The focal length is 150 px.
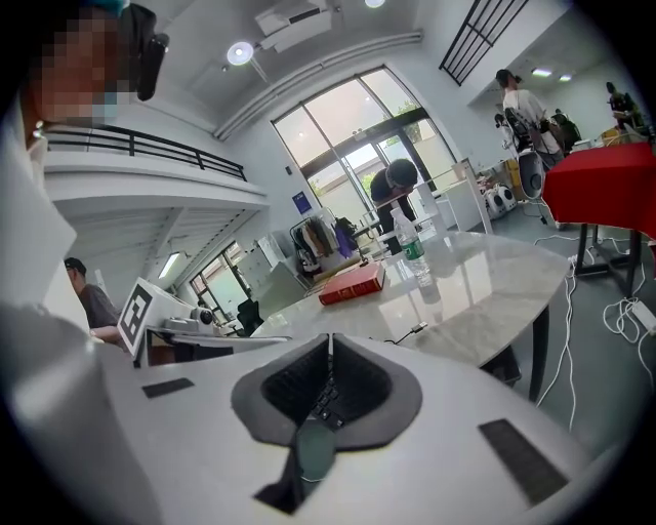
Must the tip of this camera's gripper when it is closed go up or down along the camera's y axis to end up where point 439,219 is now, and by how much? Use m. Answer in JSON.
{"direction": "up", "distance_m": 0.392}

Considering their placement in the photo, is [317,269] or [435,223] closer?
[435,223]

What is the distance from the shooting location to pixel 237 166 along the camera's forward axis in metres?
3.08

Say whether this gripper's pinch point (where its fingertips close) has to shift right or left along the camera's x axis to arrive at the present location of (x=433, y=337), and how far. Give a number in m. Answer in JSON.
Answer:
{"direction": "right", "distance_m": 0.199}

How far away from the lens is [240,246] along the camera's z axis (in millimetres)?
3573

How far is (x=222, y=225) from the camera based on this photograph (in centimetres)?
337.1

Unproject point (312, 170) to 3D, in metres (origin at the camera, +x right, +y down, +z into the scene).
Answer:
(-0.424, -1.996, 3.278)

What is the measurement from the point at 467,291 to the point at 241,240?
4.16 metres

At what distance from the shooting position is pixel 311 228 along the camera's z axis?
301.0 centimetres

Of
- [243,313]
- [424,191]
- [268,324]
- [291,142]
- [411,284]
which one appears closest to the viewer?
[411,284]

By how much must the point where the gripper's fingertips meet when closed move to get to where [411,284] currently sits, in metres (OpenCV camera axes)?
(0.262, 0.032, 0.345)

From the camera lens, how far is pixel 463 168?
2144 millimetres

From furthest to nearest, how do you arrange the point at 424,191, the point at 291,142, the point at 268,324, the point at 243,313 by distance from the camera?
the point at 291,142 > the point at 243,313 > the point at 424,191 > the point at 268,324

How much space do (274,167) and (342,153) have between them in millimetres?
1612

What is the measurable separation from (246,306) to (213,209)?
2.01m

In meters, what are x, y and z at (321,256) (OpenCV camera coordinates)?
(-0.189, -0.012, 3.165)

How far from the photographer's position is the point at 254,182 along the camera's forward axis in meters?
3.26

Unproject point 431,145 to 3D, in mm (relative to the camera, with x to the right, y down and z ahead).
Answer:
(2319, -2596, 2733)

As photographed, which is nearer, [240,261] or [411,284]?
[411,284]

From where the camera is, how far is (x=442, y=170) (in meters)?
2.81

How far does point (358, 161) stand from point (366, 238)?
1.80 meters

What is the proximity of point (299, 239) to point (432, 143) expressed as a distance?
3.78 m

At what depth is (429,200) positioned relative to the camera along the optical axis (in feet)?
4.03

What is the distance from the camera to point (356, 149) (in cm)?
308.8

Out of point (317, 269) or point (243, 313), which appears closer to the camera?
point (243, 313)

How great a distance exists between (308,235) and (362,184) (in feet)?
5.65

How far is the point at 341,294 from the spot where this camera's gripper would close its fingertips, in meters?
0.50
